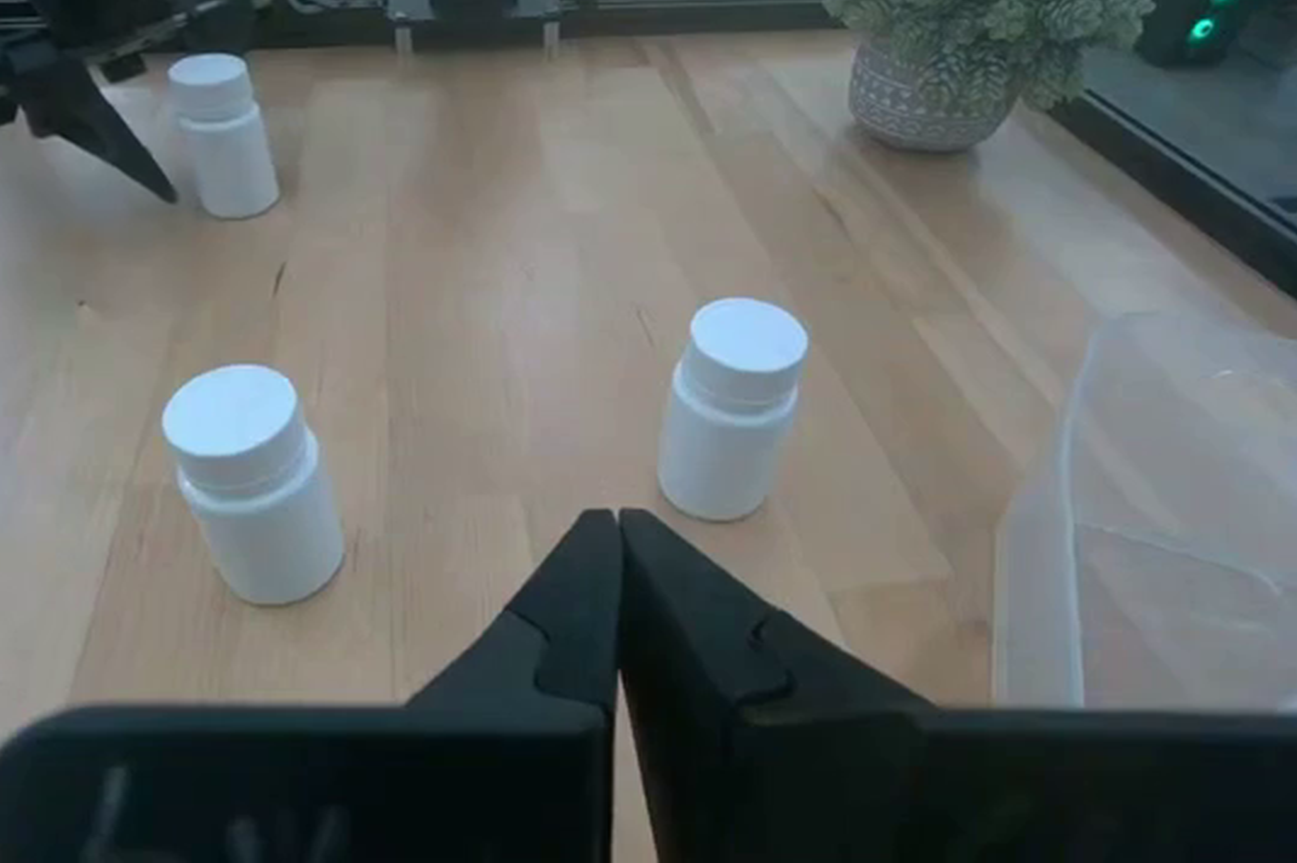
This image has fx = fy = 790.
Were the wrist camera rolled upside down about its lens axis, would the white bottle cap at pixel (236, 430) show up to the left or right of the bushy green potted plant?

right

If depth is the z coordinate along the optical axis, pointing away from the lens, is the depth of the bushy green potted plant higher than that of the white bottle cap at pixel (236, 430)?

yes

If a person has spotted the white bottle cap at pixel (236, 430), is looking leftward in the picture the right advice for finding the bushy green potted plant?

no

